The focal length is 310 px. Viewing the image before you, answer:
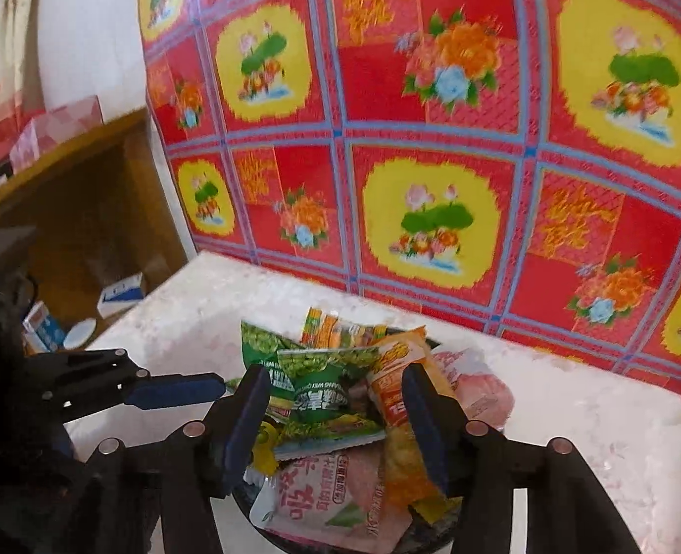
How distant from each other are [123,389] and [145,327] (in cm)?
19.3

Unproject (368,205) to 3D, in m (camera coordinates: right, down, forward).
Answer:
(0.024, -0.062, 0.256)

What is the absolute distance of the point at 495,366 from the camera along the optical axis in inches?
8.35

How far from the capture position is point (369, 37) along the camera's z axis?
0.547 feet

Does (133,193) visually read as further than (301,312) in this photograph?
Yes

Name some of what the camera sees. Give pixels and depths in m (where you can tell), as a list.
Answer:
- red floral cloth (436, 132): 0.189 m
- pale marbled table (600, 434)

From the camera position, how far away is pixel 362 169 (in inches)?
9.41

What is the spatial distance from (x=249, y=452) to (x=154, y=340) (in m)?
0.25

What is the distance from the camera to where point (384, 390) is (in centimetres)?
14.9

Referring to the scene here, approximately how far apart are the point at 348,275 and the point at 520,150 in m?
0.21

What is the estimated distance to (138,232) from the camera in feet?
1.53

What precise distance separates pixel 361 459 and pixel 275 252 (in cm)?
27.1

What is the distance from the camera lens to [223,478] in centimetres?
6.1

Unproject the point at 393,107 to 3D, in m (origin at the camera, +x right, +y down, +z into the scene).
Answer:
(0.038, -0.123, 0.194)

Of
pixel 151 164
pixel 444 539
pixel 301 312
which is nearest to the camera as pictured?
pixel 444 539

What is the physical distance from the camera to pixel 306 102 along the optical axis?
224mm

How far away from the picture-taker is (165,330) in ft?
0.93

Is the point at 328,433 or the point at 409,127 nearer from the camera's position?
the point at 328,433
